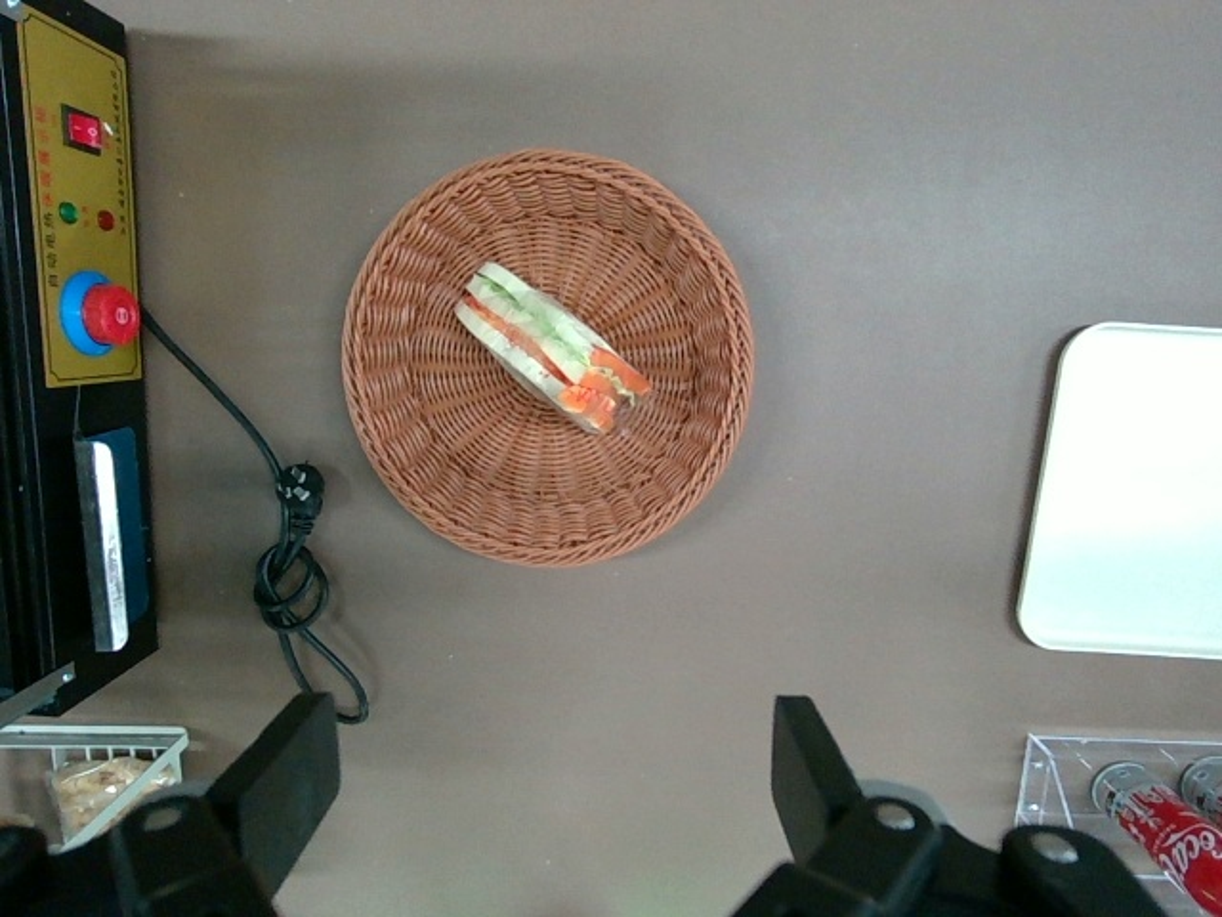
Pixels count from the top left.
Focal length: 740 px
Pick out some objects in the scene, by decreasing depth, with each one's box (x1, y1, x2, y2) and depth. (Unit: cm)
- clear plastic bin: [1016, 736, 1222, 917]; 63.0 cm
- white plastic basket: [0, 724, 189, 850]; 62.6 cm
- black power cord: [141, 306, 369, 724]; 61.3 cm
- white tray: [1018, 323, 1222, 659]; 59.2 cm
- brown wicker basket: [342, 151, 754, 565]; 58.2 cm
- red soda can: [1090, 762, 1222, 917]; 55.2 cm
- wrapped sandwich: [456, 262, 651, 434]; 47.1 cm

